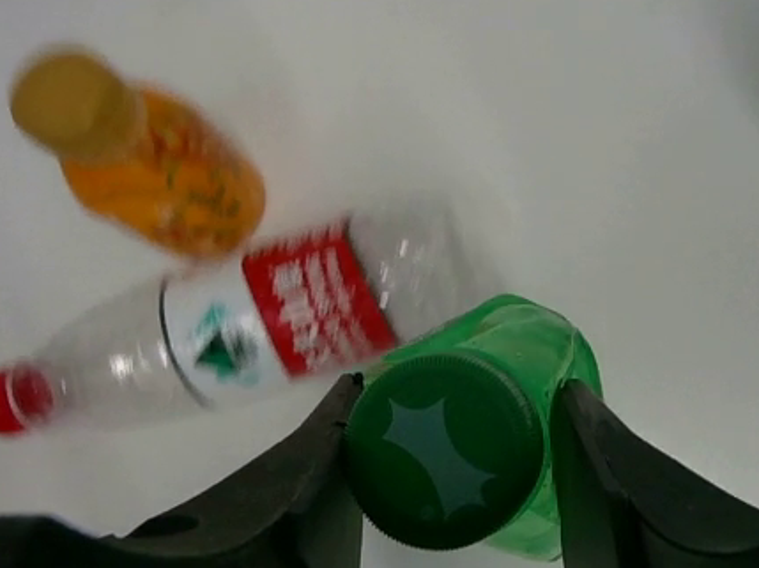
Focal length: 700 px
[INFO] the orange bottle length estimate: 12.1 cm
[INFO] depth of the orange bottle: 27.9 cm
